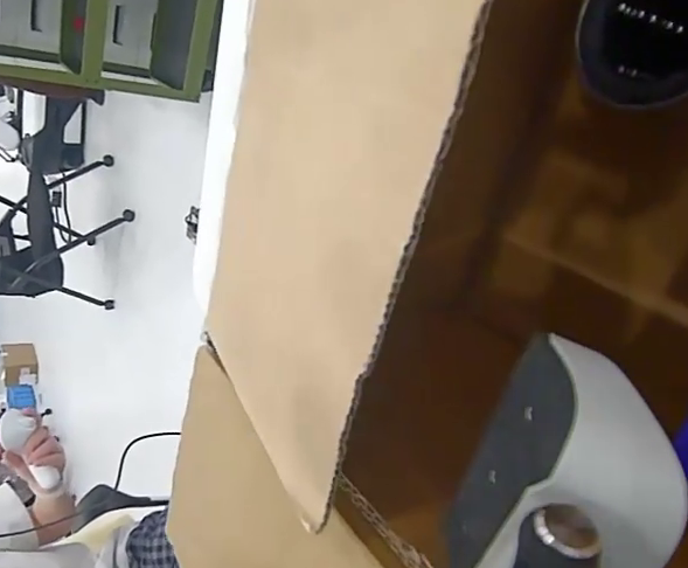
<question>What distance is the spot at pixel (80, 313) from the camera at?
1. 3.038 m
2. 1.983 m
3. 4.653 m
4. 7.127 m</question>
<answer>1. 3.038 m</answer>
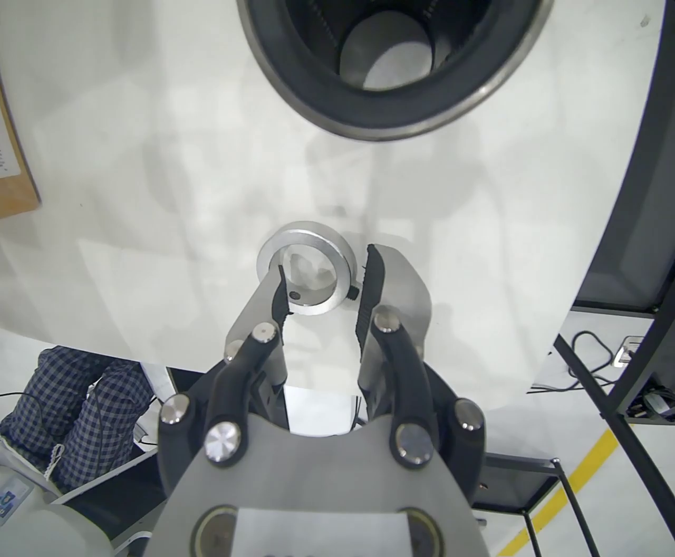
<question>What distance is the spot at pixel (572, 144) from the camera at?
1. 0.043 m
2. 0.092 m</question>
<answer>2. 0.092 m</answer>
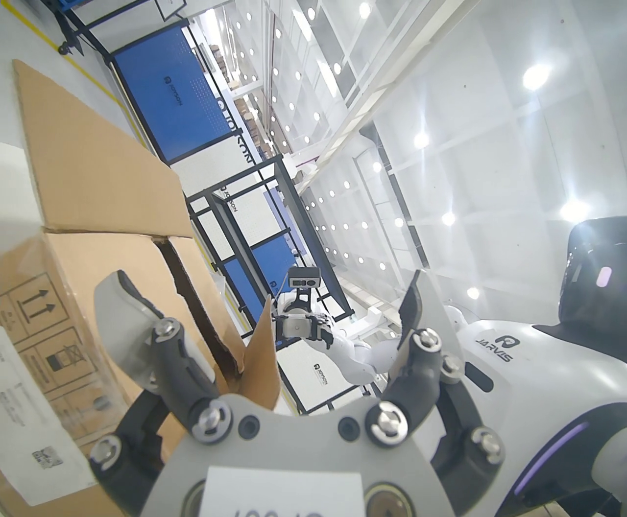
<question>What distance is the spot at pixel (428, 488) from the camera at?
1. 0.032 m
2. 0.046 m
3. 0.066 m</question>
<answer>2. 0.046 m</answer>
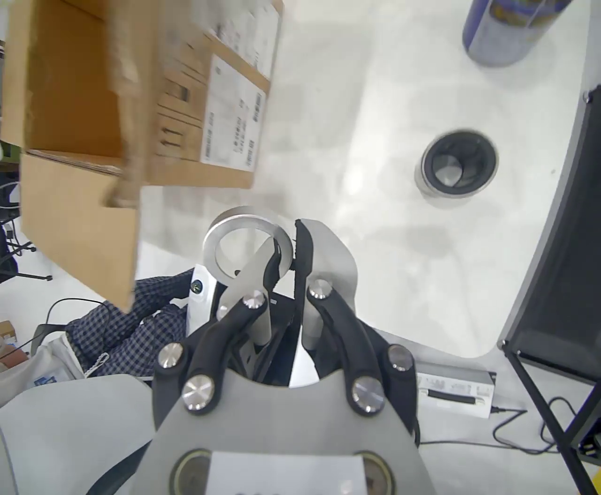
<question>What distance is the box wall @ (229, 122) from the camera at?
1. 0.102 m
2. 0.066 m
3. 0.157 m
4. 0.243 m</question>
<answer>4. 0.243 m</answer>
